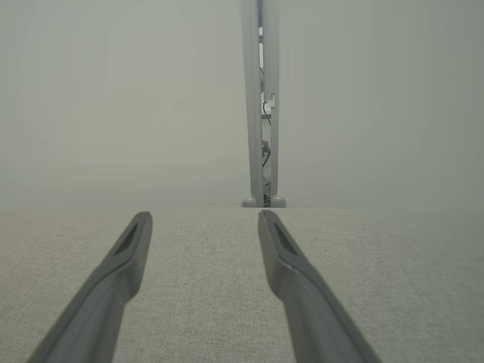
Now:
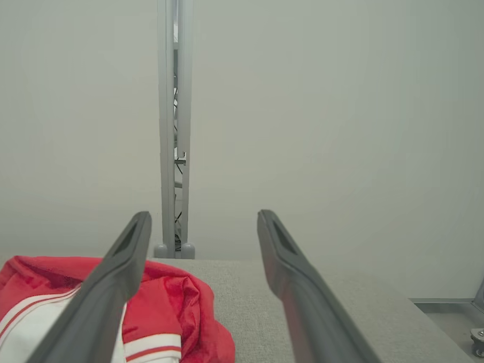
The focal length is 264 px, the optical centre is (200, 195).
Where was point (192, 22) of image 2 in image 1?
out of view
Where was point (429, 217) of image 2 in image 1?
out of view
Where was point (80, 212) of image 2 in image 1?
[169, 170]
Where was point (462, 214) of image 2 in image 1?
out of view
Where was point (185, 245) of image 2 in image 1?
[275, 197]
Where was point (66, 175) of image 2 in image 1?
[153, 134]
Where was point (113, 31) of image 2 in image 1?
out of view
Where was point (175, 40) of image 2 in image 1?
out of view
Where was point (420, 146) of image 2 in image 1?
out of view
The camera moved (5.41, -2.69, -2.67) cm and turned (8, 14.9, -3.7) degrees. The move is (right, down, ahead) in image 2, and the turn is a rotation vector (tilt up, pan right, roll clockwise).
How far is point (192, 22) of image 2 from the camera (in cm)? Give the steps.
Match in image 1: out of view, so can't triangulate
Depth by eye ~ 57.7 cm
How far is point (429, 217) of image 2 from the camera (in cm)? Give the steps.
Match in image 1: out of view, so can't triangulate
Depth by eye ~ 69.7 cm
